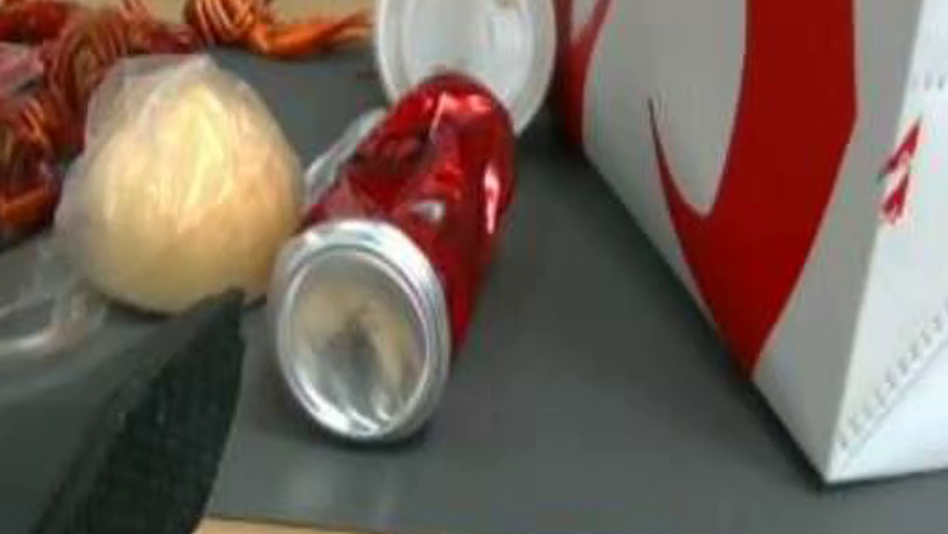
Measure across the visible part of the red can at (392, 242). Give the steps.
Physical size: about 14.2 cm
Opposite edges: (321, 424), (459, 75)
Apparent size = sqrt((459 - 321)^2 + (424 - 75)^2) = 375 px
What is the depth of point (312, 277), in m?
0.263
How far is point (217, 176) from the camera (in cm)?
32.4
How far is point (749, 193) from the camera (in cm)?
30.5
